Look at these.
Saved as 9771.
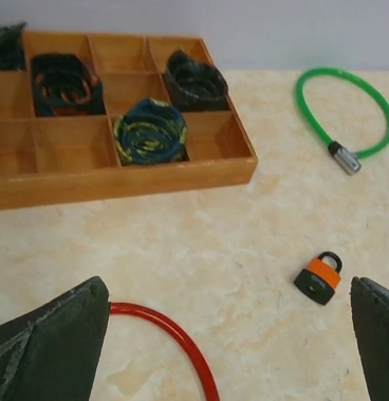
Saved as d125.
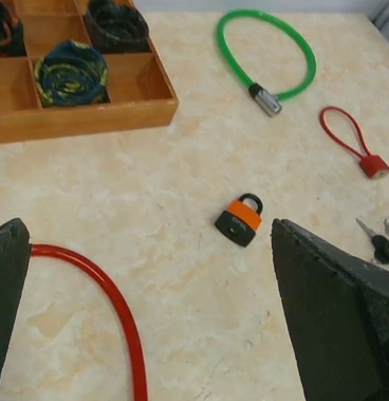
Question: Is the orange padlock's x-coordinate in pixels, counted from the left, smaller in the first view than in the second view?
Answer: No.

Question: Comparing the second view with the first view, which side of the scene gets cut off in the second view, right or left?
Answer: Left.

